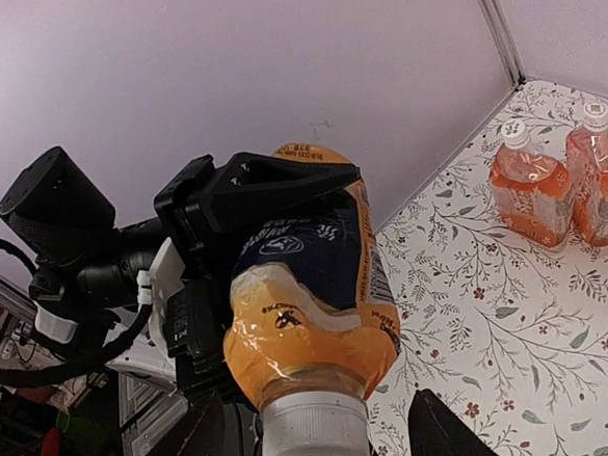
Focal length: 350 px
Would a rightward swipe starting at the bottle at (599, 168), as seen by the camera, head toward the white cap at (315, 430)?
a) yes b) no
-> b
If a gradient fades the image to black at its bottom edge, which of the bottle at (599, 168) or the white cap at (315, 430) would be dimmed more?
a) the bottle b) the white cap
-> b
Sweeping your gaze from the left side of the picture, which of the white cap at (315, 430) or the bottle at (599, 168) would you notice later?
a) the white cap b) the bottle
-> b
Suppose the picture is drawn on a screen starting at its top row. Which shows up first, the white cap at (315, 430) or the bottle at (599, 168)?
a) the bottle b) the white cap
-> a
